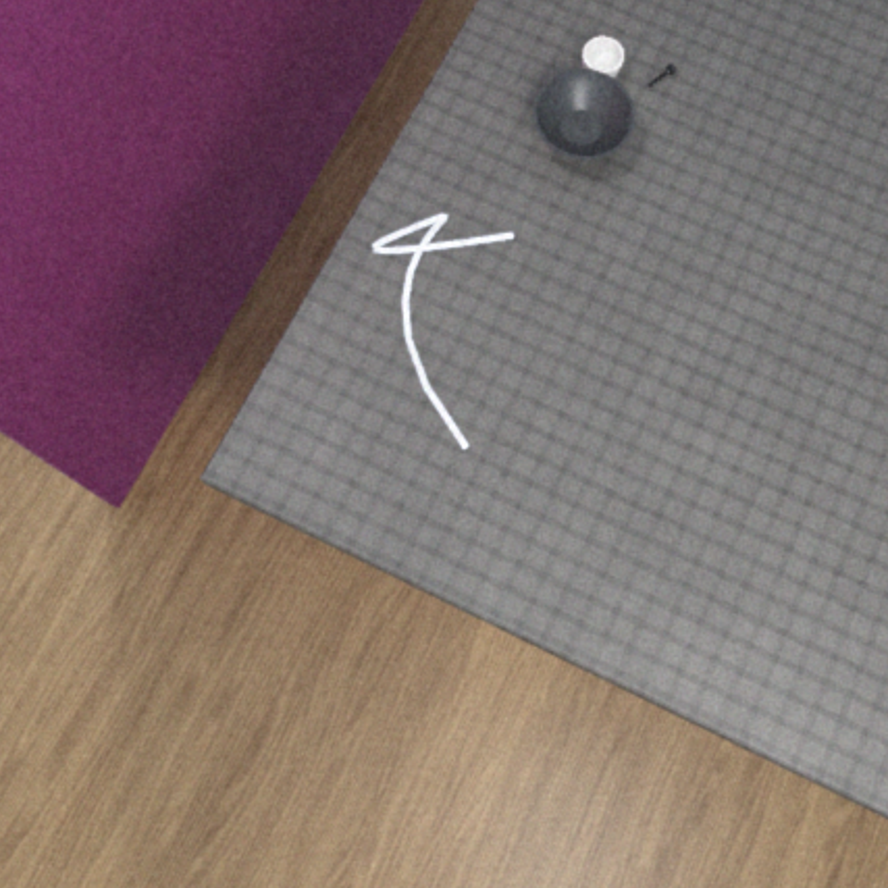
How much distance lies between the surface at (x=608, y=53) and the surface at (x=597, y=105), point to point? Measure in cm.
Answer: 6 centimeters
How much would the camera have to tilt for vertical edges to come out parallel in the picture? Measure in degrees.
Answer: 75°
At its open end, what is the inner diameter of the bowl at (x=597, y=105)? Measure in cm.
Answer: 8 centimeters
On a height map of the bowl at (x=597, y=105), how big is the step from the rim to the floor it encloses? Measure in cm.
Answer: 2 centimeters
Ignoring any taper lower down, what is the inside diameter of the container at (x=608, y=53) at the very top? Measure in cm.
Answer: 3 centimeters
